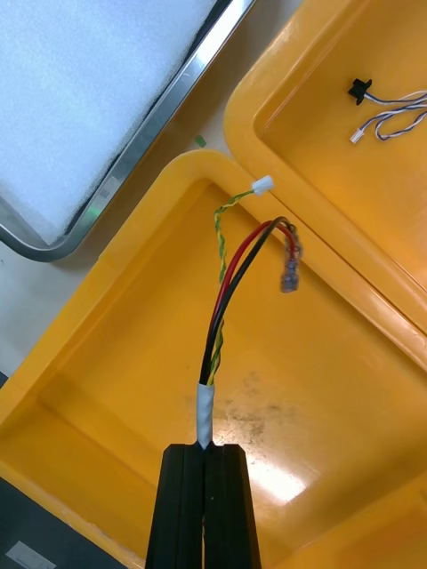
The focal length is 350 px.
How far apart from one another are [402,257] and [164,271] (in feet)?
0.57

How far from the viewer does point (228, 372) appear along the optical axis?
29.4 cm

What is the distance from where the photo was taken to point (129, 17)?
0.22 metres

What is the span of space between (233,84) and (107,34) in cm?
8.7

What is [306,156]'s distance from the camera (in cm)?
23.3

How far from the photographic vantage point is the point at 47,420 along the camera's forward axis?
32.5 cm

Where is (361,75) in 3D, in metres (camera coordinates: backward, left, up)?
(-0.214, -0.096, 0.129)

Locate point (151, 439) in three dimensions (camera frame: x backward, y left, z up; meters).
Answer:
(-0.329, 0.051, -0.146)

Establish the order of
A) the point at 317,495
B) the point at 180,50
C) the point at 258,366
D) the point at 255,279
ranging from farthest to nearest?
the point at 317,495 → the point at 258,366 → the point at 255,279 → the point at 180,50

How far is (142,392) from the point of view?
31.3 cm

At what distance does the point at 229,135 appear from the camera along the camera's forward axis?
17.5 cm

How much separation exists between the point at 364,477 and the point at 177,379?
0.19 m

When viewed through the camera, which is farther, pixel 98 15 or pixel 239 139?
pixel 98 15

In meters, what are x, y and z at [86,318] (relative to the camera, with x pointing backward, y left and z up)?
(-0.226, 0.077, -0.022)

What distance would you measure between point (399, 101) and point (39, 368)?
0.29 m

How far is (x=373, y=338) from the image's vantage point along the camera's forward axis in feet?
0.88

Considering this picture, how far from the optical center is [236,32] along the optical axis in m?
0.22

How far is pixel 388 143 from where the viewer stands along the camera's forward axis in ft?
0.73

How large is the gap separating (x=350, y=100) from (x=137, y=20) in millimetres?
142

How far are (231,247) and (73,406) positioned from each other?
0.703ft

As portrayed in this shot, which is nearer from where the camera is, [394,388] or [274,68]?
[274,68]

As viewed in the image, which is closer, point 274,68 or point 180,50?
point 274,68

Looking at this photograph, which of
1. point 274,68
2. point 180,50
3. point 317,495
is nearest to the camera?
point 274,68
